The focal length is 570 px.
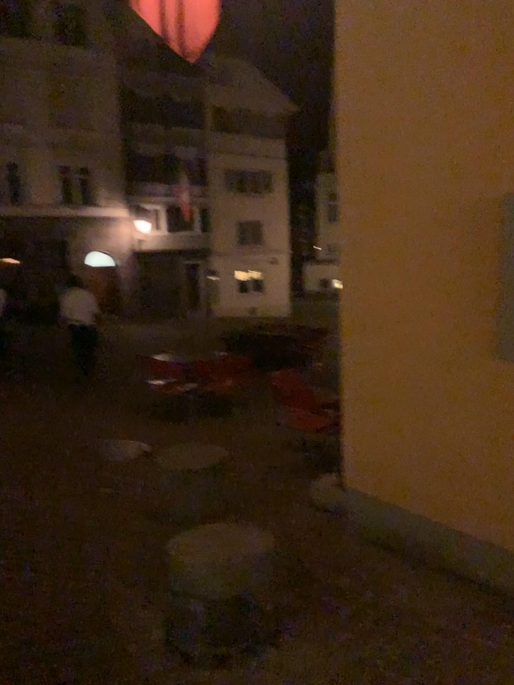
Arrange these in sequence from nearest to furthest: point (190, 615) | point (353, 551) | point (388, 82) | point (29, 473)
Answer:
point (190, 615) < point (388, 82) < point (353, 551) < point (29, 473)

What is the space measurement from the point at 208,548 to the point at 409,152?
2.03 metres

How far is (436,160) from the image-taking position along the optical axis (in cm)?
262

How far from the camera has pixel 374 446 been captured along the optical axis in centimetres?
315

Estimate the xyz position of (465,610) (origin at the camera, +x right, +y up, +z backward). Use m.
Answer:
(0.92, -1.21, -2.52)

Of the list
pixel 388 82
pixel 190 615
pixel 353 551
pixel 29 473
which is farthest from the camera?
pixel 29 473

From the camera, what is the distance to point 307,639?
242 centimetres

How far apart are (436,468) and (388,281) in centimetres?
97

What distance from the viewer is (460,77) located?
2494 millimetres

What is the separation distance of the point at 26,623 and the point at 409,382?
215 cm

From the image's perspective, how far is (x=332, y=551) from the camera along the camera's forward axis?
3.13m

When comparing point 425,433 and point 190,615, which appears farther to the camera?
point 425,433

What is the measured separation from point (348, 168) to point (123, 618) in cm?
247

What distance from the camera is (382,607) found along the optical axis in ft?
8.51

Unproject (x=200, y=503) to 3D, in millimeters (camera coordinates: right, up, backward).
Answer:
(-373, -1139, -3879)

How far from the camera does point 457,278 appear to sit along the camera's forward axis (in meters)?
2.63

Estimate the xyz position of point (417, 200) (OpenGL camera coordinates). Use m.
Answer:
(0.77, 0.64, -2.72)

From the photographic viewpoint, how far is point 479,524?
2715mm

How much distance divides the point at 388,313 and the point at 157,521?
2.00 metres

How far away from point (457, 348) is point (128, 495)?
2.69 metres

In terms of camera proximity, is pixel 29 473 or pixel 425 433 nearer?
pixel 425 433

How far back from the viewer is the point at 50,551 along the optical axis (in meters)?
3.33
